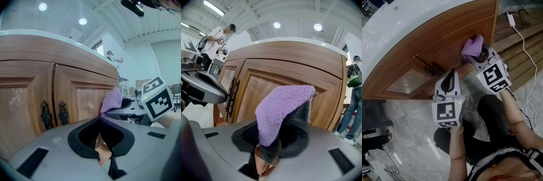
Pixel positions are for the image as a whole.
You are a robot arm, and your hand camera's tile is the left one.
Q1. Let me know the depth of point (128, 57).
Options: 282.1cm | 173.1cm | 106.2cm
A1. 173.1cm

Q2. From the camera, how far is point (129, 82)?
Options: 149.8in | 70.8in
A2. 70.8in

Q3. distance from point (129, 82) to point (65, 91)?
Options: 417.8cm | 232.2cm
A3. 232.2cm

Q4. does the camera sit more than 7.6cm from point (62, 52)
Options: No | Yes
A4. Yes

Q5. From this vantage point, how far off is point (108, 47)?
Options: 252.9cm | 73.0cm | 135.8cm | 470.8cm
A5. 252.9cm

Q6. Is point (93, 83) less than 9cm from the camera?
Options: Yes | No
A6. No

